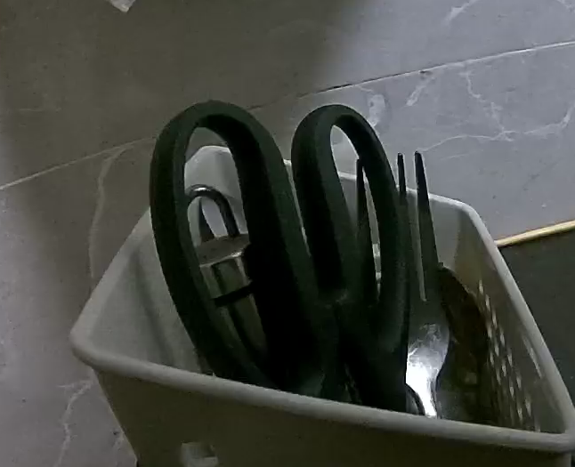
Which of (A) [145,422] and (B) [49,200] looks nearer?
(A) [145,422]

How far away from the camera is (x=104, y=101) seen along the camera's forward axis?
416mm

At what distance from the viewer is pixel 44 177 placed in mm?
428

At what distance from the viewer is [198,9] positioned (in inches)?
15.88

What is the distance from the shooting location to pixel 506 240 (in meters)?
0.476

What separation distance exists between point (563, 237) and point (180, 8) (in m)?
0.319

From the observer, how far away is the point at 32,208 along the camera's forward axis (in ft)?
1.426

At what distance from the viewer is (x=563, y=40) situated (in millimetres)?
432

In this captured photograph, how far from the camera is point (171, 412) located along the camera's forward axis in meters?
0.098

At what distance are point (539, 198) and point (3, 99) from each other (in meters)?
0.387

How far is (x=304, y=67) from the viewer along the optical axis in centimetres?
42.4

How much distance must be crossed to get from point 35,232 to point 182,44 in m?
0.162

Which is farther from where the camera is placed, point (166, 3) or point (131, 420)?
point (166, 3)

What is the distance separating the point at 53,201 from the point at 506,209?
322 millimetres

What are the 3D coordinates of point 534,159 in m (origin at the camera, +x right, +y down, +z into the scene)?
(0.178, -0.056, 0.461)

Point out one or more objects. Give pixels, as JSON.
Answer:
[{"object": "spoon", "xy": [455, 338]}, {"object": "fork", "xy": [426, 269]}]

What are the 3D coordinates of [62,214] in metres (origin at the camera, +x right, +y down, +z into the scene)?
(-0.154, -0.014, 0.439)
